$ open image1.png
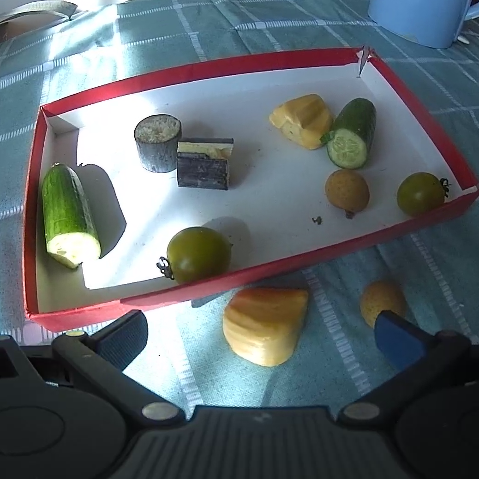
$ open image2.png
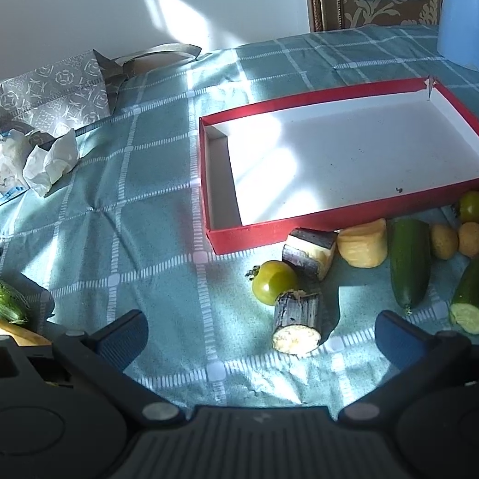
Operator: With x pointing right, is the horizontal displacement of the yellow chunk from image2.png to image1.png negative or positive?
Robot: negative
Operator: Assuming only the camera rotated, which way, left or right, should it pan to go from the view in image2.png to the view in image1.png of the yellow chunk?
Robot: right
